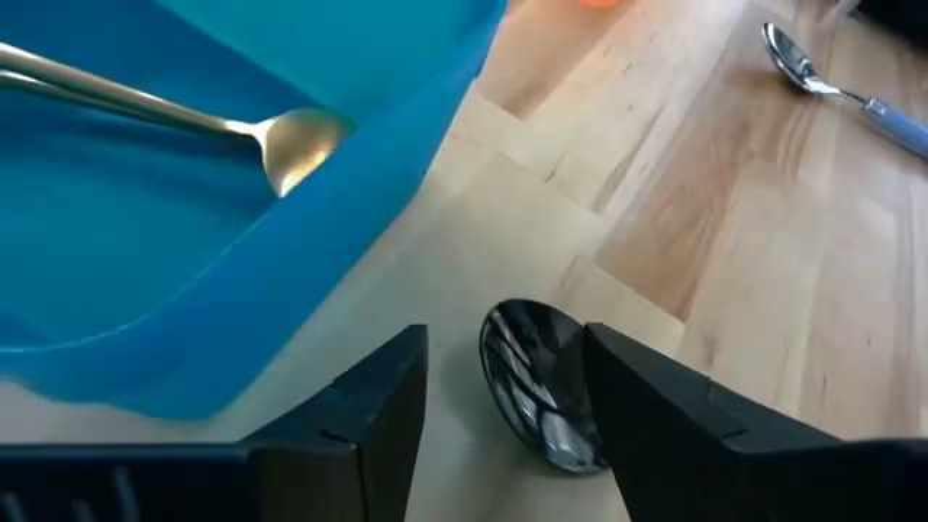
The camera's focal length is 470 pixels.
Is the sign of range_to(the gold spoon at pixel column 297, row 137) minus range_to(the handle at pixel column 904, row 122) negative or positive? negative
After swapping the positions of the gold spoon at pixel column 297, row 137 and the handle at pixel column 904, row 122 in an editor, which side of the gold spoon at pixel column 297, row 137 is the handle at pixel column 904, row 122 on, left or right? left
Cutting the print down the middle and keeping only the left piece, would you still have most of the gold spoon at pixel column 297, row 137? yes
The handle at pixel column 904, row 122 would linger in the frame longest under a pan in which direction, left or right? right
